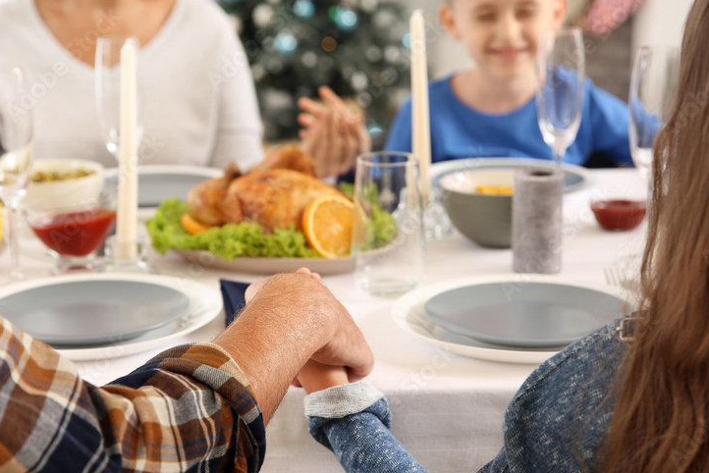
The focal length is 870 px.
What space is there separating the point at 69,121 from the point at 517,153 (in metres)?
1.28

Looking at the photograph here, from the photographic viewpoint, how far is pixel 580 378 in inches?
27.8

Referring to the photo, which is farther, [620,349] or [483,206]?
[483,206]

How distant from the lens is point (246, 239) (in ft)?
4.25

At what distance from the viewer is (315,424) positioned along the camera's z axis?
0.95 metres

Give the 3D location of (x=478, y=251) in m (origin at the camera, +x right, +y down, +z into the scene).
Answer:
(0.20, 0.03, 1.44)

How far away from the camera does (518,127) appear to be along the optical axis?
2531mm

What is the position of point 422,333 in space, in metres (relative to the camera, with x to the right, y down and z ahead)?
(0.08, 0.12, 1.04)

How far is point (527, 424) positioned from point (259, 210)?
0.71m

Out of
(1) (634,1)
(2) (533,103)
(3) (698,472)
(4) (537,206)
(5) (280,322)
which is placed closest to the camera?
(3) (698,472)

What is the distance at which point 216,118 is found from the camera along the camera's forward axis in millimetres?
2677

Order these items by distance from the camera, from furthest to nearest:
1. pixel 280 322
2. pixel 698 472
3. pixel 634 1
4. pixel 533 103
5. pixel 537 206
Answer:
pixel 634 1, pixel 533 103, pixel 537 206, pixel 280 322, pixel 698 472

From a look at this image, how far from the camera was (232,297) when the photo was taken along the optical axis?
1122 mm

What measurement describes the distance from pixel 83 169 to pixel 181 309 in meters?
0.61

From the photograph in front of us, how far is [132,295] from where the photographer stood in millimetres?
1148

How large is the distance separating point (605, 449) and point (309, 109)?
1.26 metres

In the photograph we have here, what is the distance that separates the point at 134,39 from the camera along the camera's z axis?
1376mm

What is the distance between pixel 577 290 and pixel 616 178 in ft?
2.62

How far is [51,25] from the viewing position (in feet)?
8.30

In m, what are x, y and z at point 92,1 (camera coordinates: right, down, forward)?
(-0.78, -0.70, 2.55)

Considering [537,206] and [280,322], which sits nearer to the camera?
[280,322]

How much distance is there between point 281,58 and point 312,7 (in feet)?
1.06

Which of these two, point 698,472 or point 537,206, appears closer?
point 698,472
